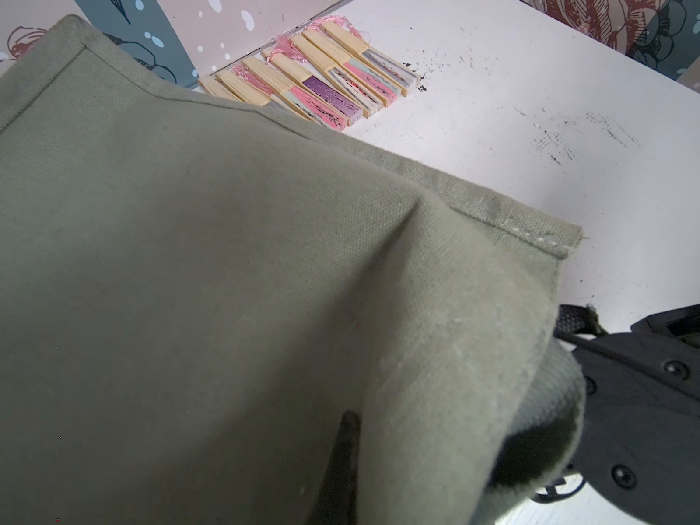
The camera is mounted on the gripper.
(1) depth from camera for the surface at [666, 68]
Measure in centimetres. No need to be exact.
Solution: It's roughly 46 centimetres from the lens.
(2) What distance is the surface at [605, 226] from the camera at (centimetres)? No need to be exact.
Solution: Estimated at 33 centimetres.
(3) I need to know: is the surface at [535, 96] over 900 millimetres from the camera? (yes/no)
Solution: No
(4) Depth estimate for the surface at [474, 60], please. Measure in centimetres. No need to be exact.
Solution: About 45 centimetres.
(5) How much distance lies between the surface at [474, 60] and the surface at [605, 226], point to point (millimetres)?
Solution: Looks like 303 millimetres.
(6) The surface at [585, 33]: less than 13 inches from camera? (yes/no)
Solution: No
